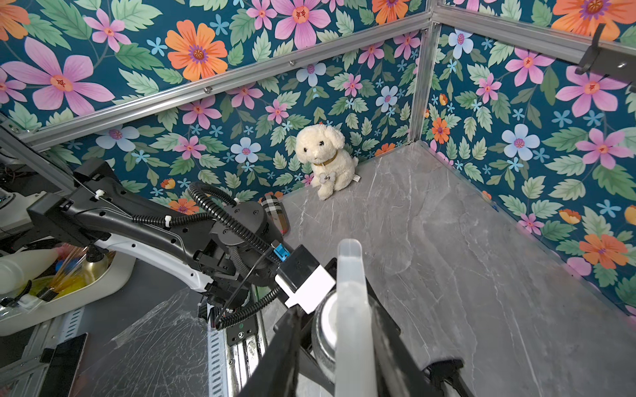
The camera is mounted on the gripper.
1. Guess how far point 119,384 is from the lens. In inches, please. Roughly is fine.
20 inches
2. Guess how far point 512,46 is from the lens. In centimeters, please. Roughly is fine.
49 centimeters
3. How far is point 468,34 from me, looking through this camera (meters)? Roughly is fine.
0.58 meters
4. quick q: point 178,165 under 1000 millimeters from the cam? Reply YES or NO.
YES
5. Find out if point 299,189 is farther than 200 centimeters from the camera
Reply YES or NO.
NO
